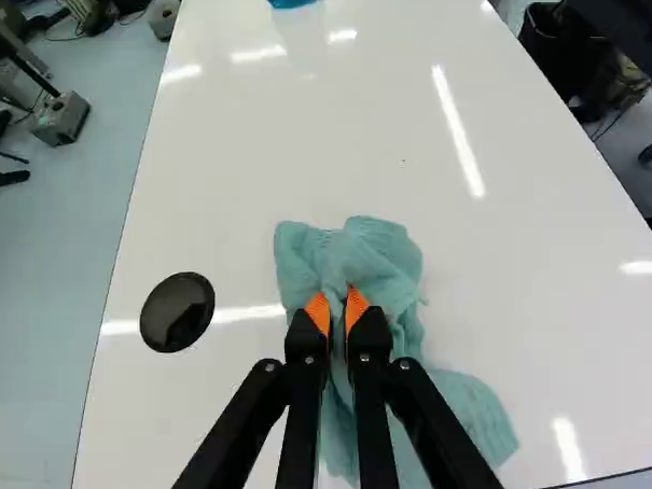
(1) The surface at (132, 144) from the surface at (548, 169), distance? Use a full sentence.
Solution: In the real scene, the surface at (132, 144) and the surface at (548, 169) are separated by 209 centimetres, point to point.
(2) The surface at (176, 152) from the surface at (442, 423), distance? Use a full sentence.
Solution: In the real scene, the surface at (176, 152) and the surface at (442, 423) are separated by 45 centimetres, point to point.
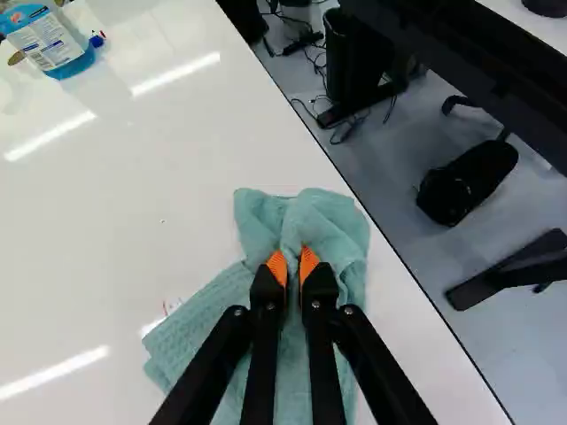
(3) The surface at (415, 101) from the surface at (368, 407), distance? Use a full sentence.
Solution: In the real scene, the surface at (415, 101) and the surface at (368, 407) are separated by 157 centimetres, point to point.
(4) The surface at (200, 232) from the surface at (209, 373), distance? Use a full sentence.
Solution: In the real scene, the surface at (200, 232) and the surface at (209, 373) are separated by 18 centimetres, point to point.
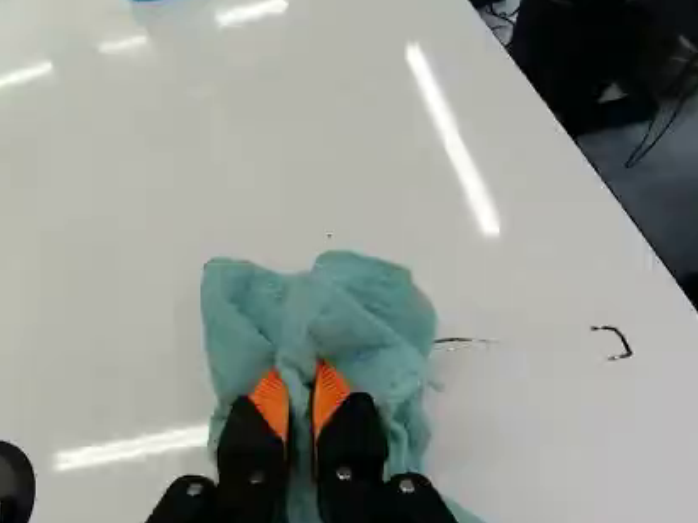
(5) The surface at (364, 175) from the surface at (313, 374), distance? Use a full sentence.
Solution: In the real scene, the surface at (364, 175) and the surface at (313, 374) are separated by 23 centimetres, point to point.
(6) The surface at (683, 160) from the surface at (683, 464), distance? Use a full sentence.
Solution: In the real scene, the surface at (683, 160) and the surface at (683, 464) are separated by 148 centimetres, point to point.
